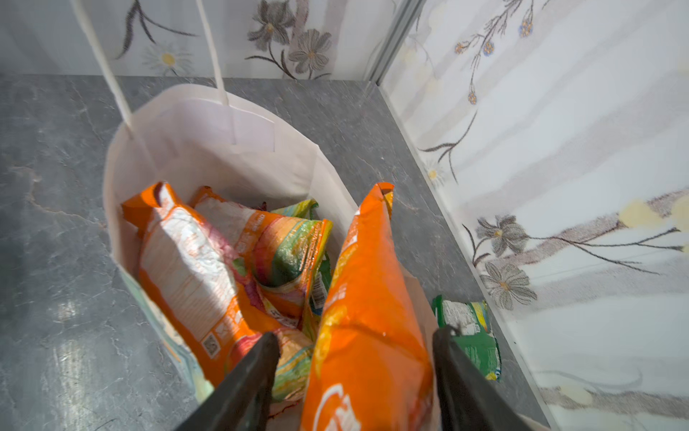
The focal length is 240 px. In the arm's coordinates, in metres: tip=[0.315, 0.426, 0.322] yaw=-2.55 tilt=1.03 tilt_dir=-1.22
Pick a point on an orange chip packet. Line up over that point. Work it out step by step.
Orange chip packet: pixel (195, 279)
Going straight down, the gripper lands at: (350, 346)
Offset right in the image ≈ -0.069 m
Offset up in the image ≈ 0.032 m
Image right, in the arm's axes = (cos(yaw), sin(yaw)) = (cos(-2.55), sin(-2.55)) = (-0.830, -0.558)
Image up, in the arm's axes = (-sin(yaw), cos(yaw)) = (0.558, -0.830)
Move = offset right * image right + offset up * image up = -0.069 * (-0.830, -0.558) + 0.032 * (0.558, -0.830) = (0.075, 0.012) m
New position = tip + move = (0.315, 0.426) + (0.075, 0.012) = (0.390, 0.438) m
Length of the move = sqrt(0.075^2 + 0.012^2) = 0.076 m
Already lined up (within 0.02 m)? 0.076 >= 0.02, so no
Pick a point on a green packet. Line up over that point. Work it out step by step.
Green packet: pixel (467, 316)
Going straight down, the gripper lands at: (350, 346)
Offset right in the image ≈ 0.337 m
Offset up in the image ≈ 0.053 m
Image right, in the arm's axes = (cos(yaw), sin(yaw)) = (cos(-2.55), sin(-2.55)) = (-0.830, -0.558)
Image up, in the arm's axes = (-sin(yaw), cos(yaw)) = (0.558, -0.830)
Move = offset right * image right + offset up * image up = 0.337 * (-0.830, -0.558) + 0.053 * (0.558, -0.830) = (-0.250, -0.232) m
New position = tip + move = (0.315, 0.426) + (-0.250, -0.232) = (0.065, 0.194) m
Length of the move = sqrt((-0.250)^2 + (-0.232)^2) = 0.341 m
Already lined up (within 0.02 m)? 0.341 >= 0.02, so no
